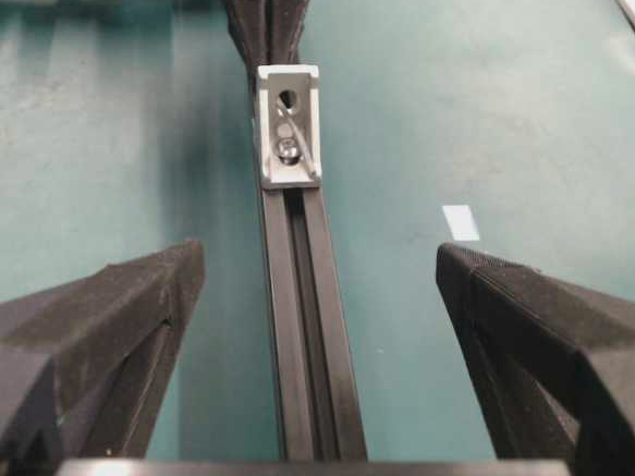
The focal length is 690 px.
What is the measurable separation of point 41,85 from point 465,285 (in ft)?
0.73

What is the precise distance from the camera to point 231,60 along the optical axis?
0.31 metres

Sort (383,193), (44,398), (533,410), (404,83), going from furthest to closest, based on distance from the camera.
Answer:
(404,83)
(383,193)
(533,410)
(44,398)

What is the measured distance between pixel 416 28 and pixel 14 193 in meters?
0.21

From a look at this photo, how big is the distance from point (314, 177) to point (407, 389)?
0.07 meters

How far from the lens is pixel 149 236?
0.802 feet

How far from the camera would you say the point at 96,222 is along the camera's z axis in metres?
0.25

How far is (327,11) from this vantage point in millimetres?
348

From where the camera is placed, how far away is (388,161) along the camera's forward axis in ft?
0.93

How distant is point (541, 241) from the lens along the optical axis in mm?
262

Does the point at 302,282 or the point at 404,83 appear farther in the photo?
the point at 404,83

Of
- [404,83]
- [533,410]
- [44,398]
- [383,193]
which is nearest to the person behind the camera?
[44,398]

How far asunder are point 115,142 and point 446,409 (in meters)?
0.16

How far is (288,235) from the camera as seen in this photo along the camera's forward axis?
0.20 meters

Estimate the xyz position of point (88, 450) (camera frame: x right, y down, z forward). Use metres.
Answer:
(-0.039, 0.036, 0.116)

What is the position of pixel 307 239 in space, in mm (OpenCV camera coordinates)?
(-3, 0, 207)

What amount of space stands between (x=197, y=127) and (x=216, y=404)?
123mm

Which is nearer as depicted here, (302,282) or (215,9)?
(302,282)

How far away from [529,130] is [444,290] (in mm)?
169

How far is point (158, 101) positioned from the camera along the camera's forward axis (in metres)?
0.29

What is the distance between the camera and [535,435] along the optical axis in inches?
4.91

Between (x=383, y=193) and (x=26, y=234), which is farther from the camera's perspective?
(x=383, y=193)

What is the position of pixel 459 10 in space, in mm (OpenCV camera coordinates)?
(74, -119, 360)
